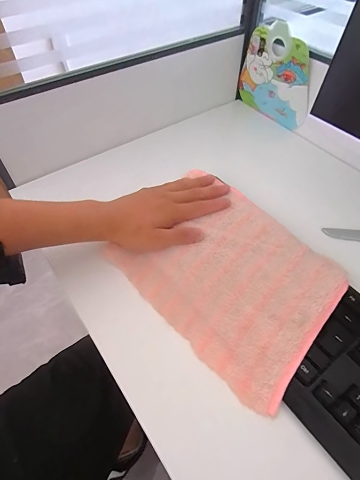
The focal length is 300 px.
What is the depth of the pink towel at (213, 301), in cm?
37.1
